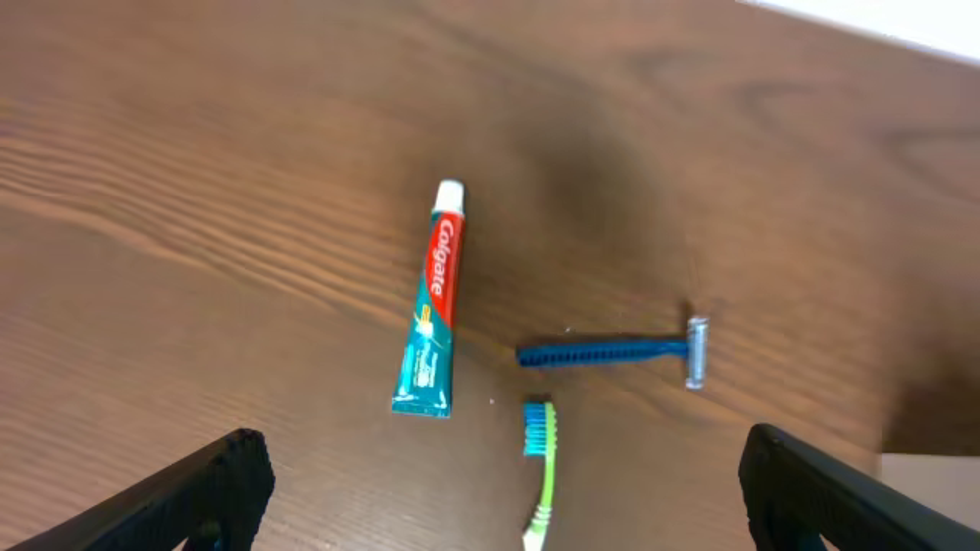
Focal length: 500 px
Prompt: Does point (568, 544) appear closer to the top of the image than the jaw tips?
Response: No

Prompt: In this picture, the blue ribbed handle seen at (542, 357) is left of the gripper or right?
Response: Right

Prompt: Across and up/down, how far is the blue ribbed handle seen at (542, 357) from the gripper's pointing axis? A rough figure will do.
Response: Right: 3 cm and down: 11 cm

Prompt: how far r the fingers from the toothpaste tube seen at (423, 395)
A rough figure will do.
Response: 20 cm

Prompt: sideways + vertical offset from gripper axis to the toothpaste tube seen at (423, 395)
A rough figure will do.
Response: Left: 4 cm and down: 12 cm

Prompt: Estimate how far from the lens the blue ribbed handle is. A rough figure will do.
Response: 30 cm

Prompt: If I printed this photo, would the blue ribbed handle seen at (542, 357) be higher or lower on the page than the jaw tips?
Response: Higher

